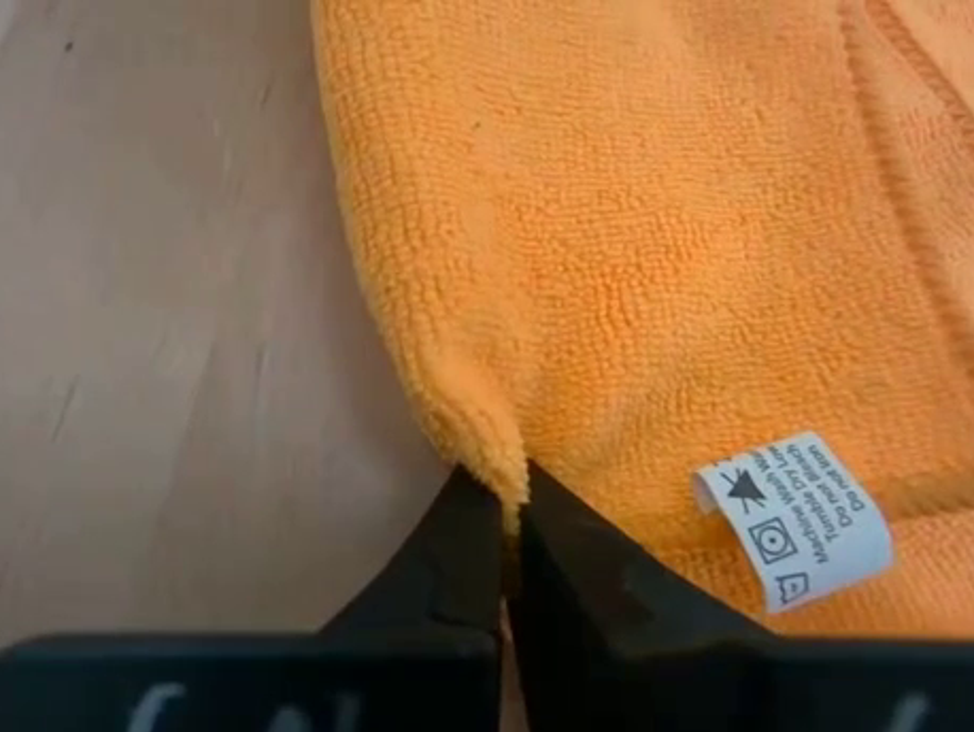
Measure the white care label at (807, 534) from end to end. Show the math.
Physical span ≈ 2.5 cm
Edge pixels: (757, 448), (840, 589)
Span in the image = √((840 - 757)² + (589 - 448)²) = 164 px
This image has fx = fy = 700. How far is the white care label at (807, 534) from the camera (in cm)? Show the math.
Distance = focal length × physical span / span in the image = 700 × 2.5 / 164 = 10.7 cm
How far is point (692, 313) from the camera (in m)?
0.123
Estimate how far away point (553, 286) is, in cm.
11.9
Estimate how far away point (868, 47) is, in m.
0.148
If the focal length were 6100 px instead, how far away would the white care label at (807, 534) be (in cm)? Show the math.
Distance = focal length × physical span / span in the image = 6100 × 2.5 / 164 = 93.0 cm
